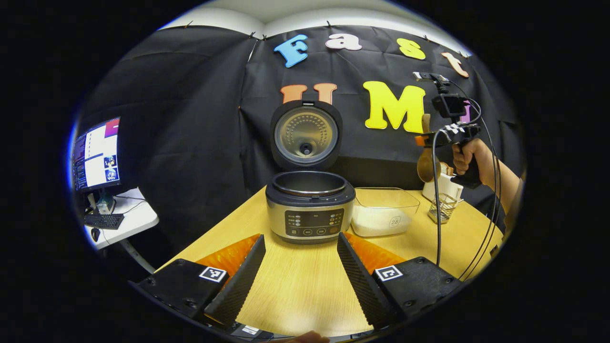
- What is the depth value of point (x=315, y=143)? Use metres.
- Somewhere near 0.451 metres.
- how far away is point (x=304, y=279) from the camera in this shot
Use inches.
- About 8.1 inches.
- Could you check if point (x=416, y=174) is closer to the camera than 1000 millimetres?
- Yes
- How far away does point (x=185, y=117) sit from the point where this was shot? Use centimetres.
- The camera is 56.3 centimetres from point (x=185, y=117).
